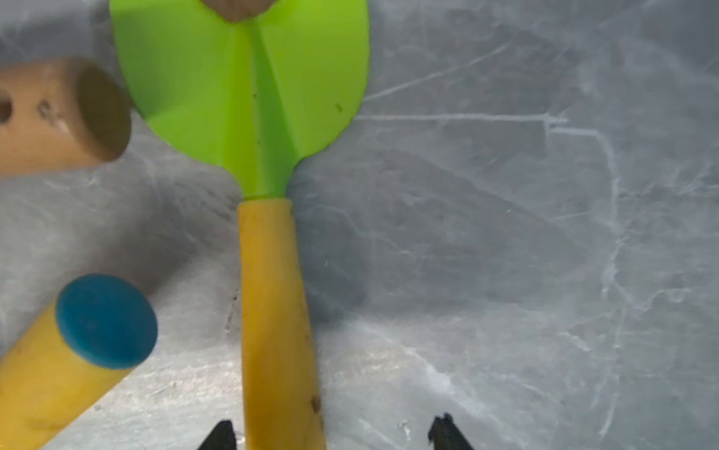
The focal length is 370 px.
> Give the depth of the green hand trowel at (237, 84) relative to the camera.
108 millimetres from the camera.
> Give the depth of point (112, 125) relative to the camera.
83 millimetres from the camera.
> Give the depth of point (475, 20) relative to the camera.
126 millimetres from the camera.
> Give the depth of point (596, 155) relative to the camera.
143 millimetres from the camera.
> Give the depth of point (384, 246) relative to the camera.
131 millimetres from the camera.
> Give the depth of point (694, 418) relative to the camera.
172 millimetres from the camera.
